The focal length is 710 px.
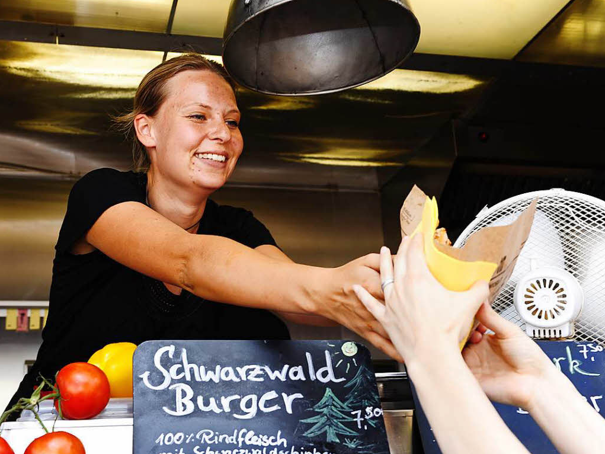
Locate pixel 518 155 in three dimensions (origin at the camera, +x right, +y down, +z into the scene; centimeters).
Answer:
(107, -35, 350)

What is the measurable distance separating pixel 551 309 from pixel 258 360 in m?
0.61

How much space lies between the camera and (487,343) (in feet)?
3.52

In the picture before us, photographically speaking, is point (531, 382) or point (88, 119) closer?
point (531, 382)

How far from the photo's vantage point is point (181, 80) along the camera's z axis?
1738 millimetres

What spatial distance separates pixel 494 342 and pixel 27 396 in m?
0.94

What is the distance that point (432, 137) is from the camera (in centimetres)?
394

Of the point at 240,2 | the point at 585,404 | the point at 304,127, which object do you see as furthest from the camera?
the point at 304,127

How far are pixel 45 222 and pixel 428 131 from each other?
2200 millimetres

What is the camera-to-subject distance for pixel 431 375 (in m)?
0.81

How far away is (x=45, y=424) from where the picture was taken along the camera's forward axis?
41.9 inches

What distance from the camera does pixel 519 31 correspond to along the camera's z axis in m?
3.11

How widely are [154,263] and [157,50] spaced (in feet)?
6.24

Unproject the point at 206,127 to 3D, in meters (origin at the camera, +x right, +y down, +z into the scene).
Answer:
(-0.23, -0.24, 1.68)

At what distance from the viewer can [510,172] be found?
11.9 ft

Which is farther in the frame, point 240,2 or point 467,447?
point 240,2

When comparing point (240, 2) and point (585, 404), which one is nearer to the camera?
point (585, 404)

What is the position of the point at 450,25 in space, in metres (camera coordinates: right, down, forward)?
(0.63, -0.86, 3.03)

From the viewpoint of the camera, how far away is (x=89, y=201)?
4.72 ft

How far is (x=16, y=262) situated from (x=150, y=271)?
2.79 meters

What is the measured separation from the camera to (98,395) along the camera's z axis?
3.58ft

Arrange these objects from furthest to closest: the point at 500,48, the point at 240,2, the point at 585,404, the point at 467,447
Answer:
the point at 500,48
the point at 240,2
the point at 585,404
the point at 467,447

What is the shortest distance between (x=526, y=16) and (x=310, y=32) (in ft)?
5.67
